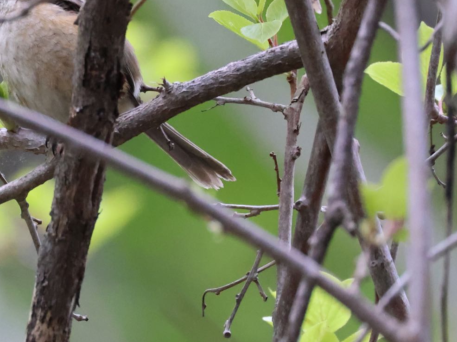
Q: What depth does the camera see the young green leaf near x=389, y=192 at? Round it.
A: I'd estimate 61cm.
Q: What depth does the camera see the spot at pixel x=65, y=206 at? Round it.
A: I'd estimate 74cm.
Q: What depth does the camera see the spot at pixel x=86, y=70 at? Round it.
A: I'd estimate 72cm.
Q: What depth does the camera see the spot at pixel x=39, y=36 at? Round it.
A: I'd estimate 112cm.
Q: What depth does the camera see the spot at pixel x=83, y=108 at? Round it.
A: I'd estimate 73cm.
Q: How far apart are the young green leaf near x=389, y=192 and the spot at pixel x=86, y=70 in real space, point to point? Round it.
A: ~20cm
